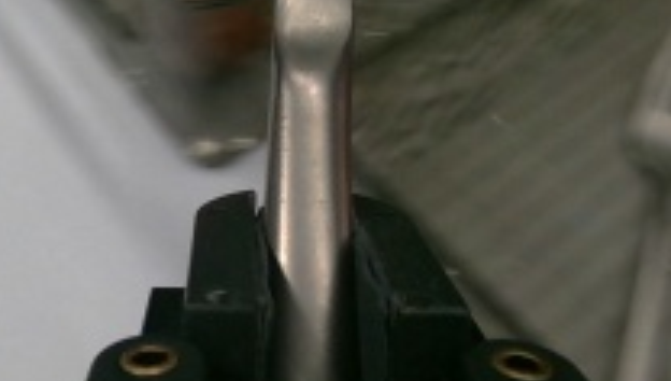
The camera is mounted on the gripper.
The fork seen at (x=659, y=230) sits 24.3 centimetres from the camera.
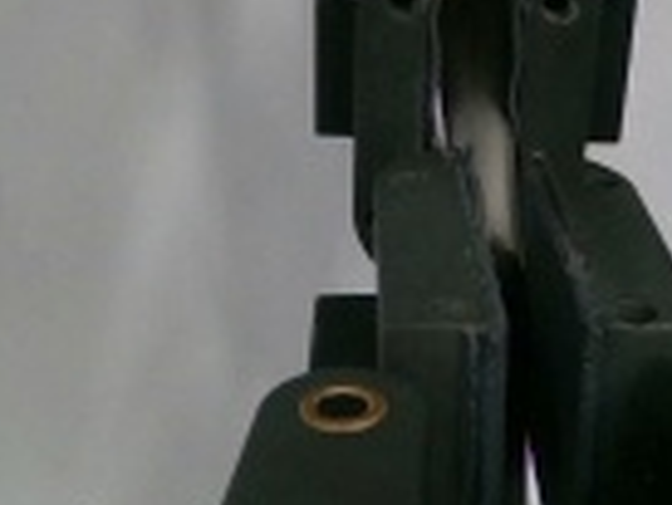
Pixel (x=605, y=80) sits 11.9 centimetres from the camera.
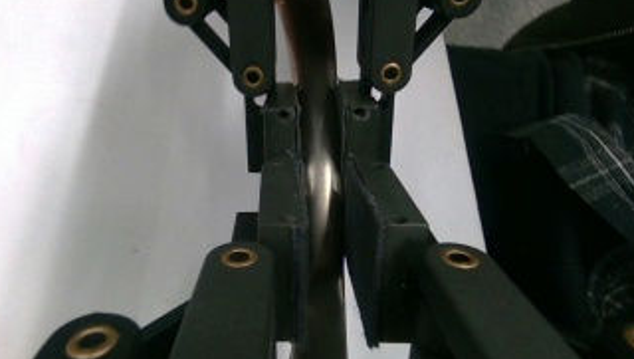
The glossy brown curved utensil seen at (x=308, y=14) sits 12.6 centimetres from the camera.
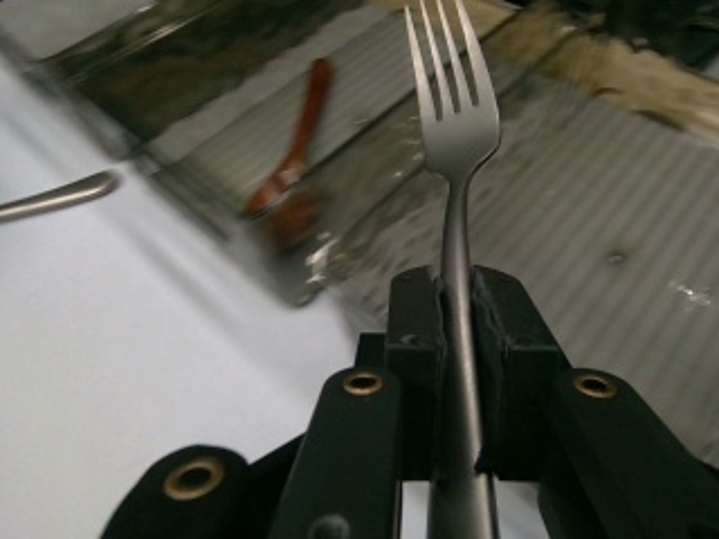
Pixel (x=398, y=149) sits 24.1 centimetres from the camera.
